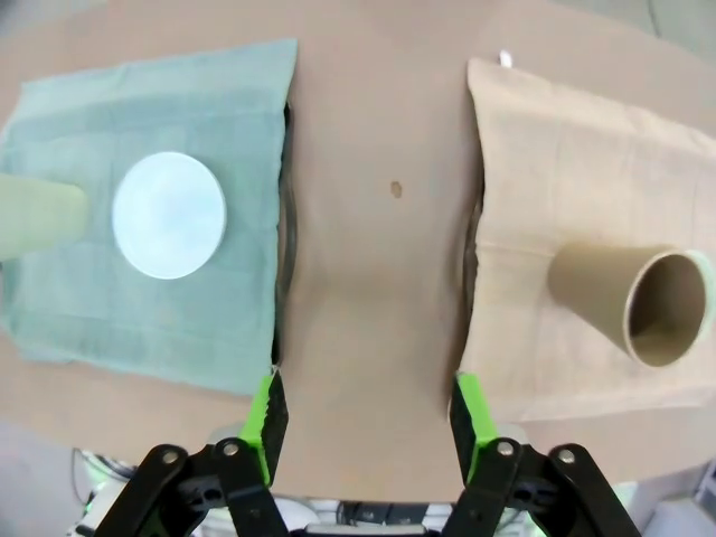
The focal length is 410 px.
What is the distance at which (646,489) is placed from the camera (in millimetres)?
1476

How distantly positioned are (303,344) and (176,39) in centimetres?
36.1

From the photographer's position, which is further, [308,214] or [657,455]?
[657,455]

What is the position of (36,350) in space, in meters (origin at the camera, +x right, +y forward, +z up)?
(-0.437, 0.418, -0.102)

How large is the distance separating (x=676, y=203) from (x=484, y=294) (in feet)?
0.883

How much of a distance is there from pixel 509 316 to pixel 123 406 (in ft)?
1.513

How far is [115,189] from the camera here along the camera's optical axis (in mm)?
380

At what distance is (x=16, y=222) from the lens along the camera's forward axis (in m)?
0.268

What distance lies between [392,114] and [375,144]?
3.5 cm

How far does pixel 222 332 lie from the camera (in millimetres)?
396

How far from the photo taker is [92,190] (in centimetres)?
38.1

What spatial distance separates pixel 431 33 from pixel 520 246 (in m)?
0.234

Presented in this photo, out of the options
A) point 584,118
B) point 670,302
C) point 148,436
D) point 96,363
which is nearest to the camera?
point 670,302

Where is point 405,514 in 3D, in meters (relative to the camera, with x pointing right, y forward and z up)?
(0.076, 0.589, -0.394)

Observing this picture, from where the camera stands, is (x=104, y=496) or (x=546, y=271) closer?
(x=546, y=271)

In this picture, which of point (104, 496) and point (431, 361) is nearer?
point (431, 361)

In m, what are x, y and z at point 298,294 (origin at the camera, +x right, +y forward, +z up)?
(-0.061, 0.400, -0.019)

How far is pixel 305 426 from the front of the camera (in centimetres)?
42.4

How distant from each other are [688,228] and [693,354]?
159 millimetres

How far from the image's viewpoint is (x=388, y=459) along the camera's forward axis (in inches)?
16.86

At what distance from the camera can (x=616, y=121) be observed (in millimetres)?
351

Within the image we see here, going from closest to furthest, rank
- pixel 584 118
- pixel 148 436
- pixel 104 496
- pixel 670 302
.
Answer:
pixel 670 302 → pixel 584 118 → pixel 148 436 → pixel 104 496

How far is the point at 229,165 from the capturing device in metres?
0.375
